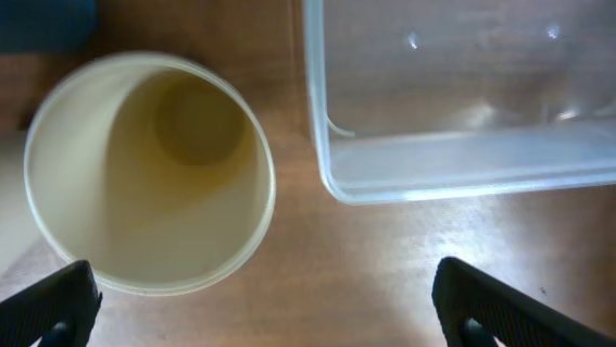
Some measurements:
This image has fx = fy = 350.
From the tips of the fingers, how far is it to the container near (460, 44)? I need it in millimeters. Digits only.
278
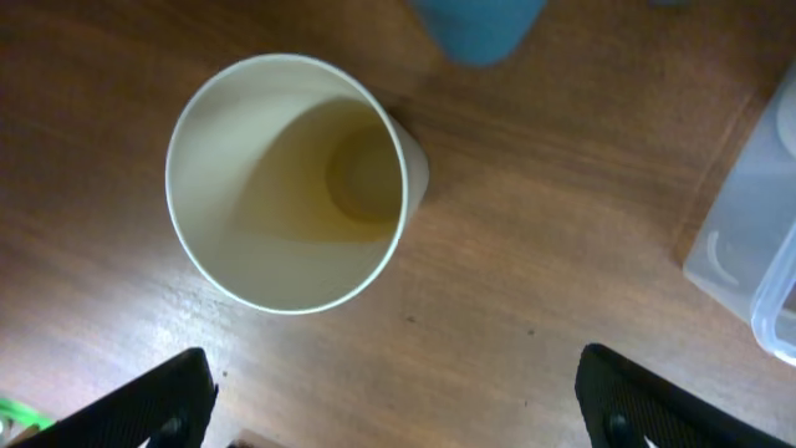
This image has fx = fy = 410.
From the tips of the fingers, how far is it to the container near (739, 268)? I need it in millimeters. Digits only.
285
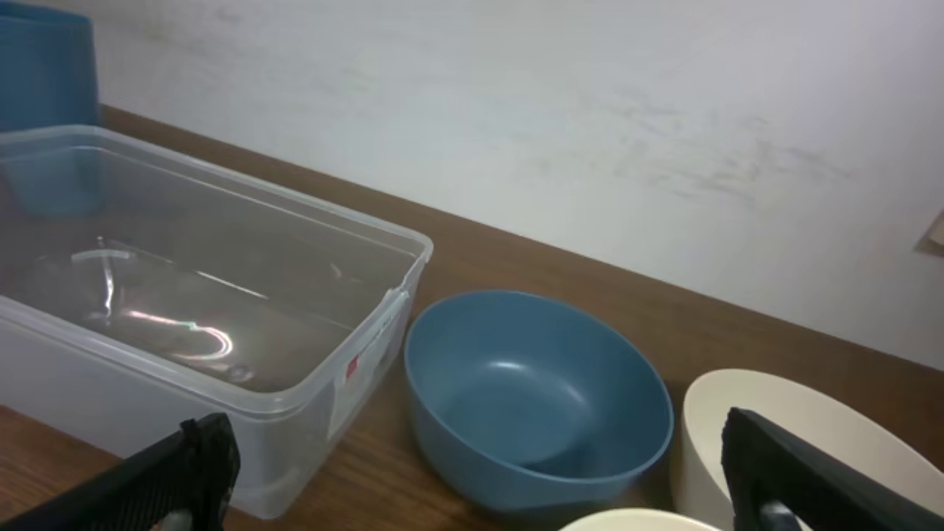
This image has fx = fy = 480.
From the tips of the fingers, how far is it to the container near (204, 300)? I need it in millimeters. Digits only.
357
